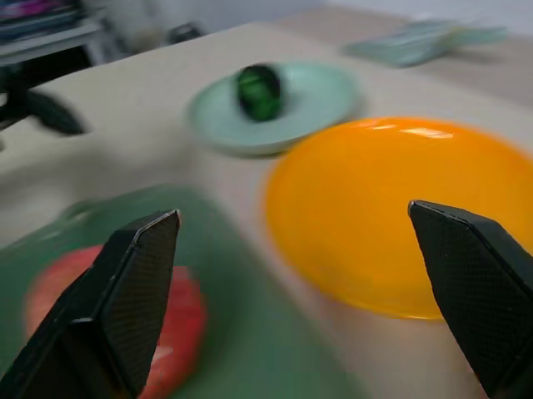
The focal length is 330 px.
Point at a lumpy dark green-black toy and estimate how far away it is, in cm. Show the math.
Pixel: (260, 91)
Edge pixels: (256, 65), (263, 120)
Span in the image = √((263 - 256)² + (120 - 65)²) = 55 px
Physical span ≈ 5.9 cm
Distance = focal length × physical span / span in the image = 330 × 5.9 / 55 = 35.4 cm
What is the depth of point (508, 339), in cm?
6.2
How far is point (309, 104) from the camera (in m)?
0.380
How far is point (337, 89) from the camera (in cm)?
38.9
